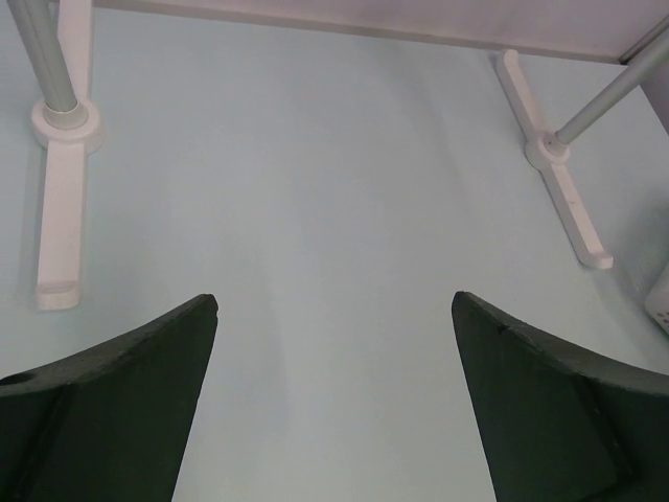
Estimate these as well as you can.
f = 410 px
Query: From this vantage point, how far off is the point at 91,80? (Unit: metres)
Result: From the look of it, the point at 91,80 is 0.432 m from the camera.
Query: At what distance from the camera does the point at 430,289 appear? (Unit: metres)
Result: In this image, the depth of the point at 430,289 is roughly 0.460 m.
Query: From the camera's point of view, which is nearer: the point at 235,295 or the point at 621,413?
Result: Between the point at 235,295 and the point at 621,413, the one that comes first in depth is the point at 621,413.
Query: Let me know how far beyond the point at 323,456 the point at 561,32 sits along the viewing direction. (Unit: metres)
Result: Seen from the camera, the point at 561,32 lies further off than the point at 323,456 by about 0.357 m.
Query: What depth does the camera see the point at 43,142 at? (Unit: metres)
Result: The depth of the point at 43,142 is 0.377 m.
